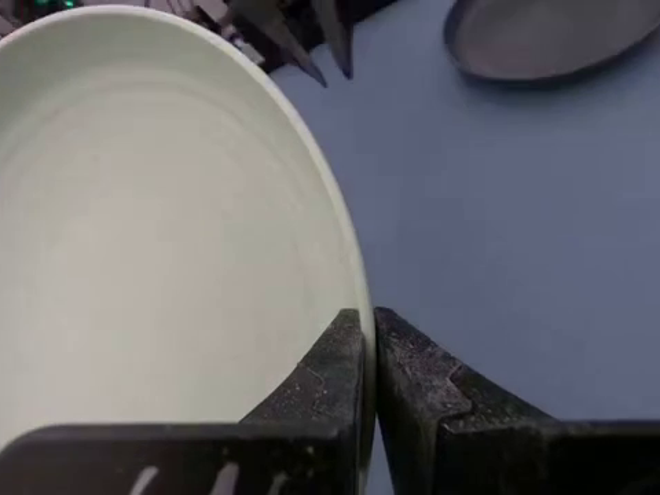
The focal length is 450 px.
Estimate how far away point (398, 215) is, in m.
0.375
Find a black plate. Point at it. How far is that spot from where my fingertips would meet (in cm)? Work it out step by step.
Where the fingertips would meet: at (376, 330), depth ≈ 11.0 cm
Black plate: at (516, 40), depth ≈ 40.9 cm
Ahead = object depth - fingertip depth = 40.9 - 11.0 = 29.9 cm
Right of the fingertips ≈ 15.8 cm
Down from the fingertips ≈ -21.5 cm
Total distance = sqrt(ahead^2 + right^2 + down^2) = sqrt(29.9^2 + 15.8^2 + (-21.5)^2) = 40.1 cm
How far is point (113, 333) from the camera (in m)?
0.161
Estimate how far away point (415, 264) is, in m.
0.343
